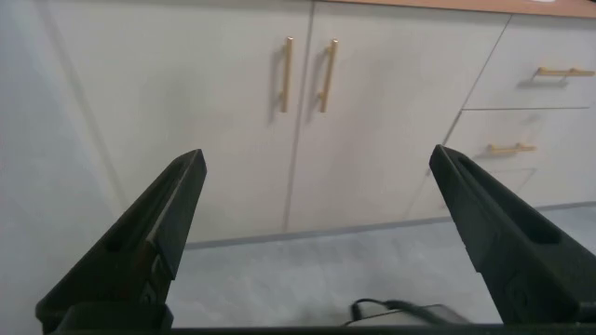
Operator: Depth estimate for the cupboard doors located at [233, 111], please. No need to be exact. Tell me briefly.
Robot: Estimated at 60 centimetres.
Operator: Along the viewing direction, how far away is the point at [182, 136]? No need to be exact. Tell me briefly.
Robot: 62 centimetres from the camera.
Operator: Pick the nearer of the point at [23, 259] and the point at [503, 89]. Answer in a sentence.
Robot: The point at [23, 259] is closer to the camera.
Operator: Straight-line distance, the point at [503, 89] to the cupboard doors located at [233, 111]? No need to be exact. Answer in a sentence.
Robot: It's about 63 centimetres.
Operator: Along the viewing direction, how far away is the point at [482, 134]? No need to be exact. Answer in a sentence.
Robot: It's roughly 81 centimetres from the lens.
Operator: Depth of the point at [324, 271] from the viewer? No need to be exact. Answer in a sentence.
Robot: The camera is 97 centimetres from the point at [324, 271].
Operator: What's the z-distance of the point at [328, 94] from the camera? No need to be exact. Tell me briefly.
Robot: Approximately 62 centimetres.
